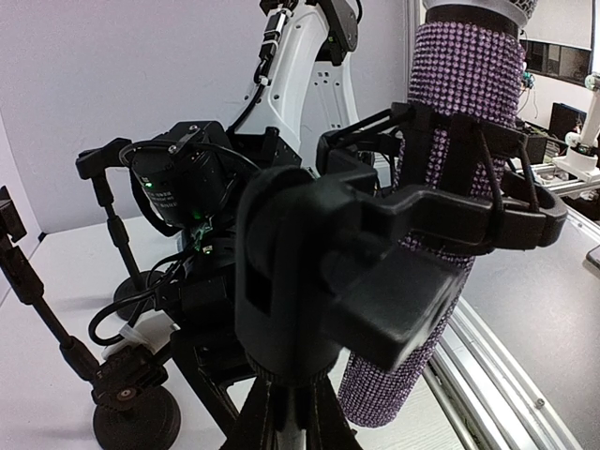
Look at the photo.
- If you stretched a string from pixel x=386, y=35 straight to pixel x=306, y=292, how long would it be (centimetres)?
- 83.0 centimetres
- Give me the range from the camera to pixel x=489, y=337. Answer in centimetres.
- 34.5 centimetres
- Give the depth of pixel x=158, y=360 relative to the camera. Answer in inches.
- 7.3 inches
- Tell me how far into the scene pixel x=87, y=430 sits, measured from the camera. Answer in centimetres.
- 26.9 centimetres
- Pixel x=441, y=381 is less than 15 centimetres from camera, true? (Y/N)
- N
